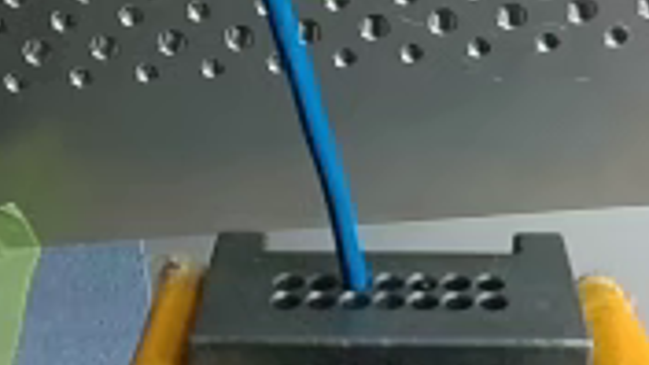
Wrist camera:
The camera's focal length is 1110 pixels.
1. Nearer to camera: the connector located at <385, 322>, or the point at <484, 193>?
Of the connector located at <385, 322> and the point at <484, 193>, nearest the camera position is the connector located at <385, 322>.
